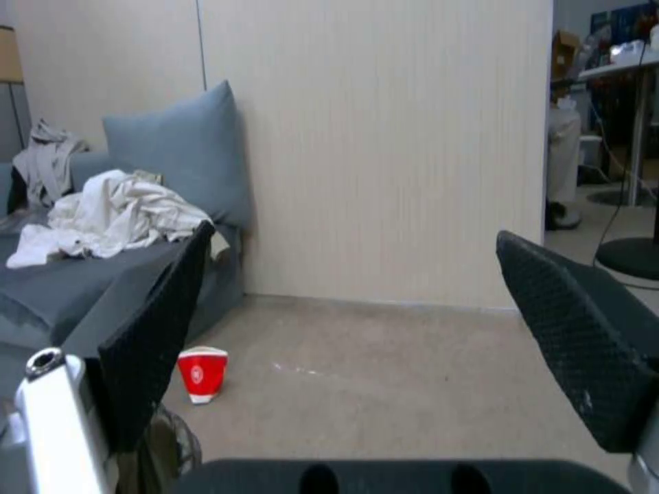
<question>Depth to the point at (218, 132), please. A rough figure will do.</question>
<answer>4 ft</answer>
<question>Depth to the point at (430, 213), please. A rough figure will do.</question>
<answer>4 ft</answer>
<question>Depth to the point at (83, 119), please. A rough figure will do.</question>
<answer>6 ft</answer>
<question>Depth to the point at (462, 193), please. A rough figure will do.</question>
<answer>4 ft</answer>
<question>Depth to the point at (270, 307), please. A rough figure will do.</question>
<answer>5 ft</answer>
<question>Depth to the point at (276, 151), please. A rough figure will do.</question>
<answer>5 ft</answer>
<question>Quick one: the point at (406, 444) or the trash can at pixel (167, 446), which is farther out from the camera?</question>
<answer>the point at (406, 444)</answer>
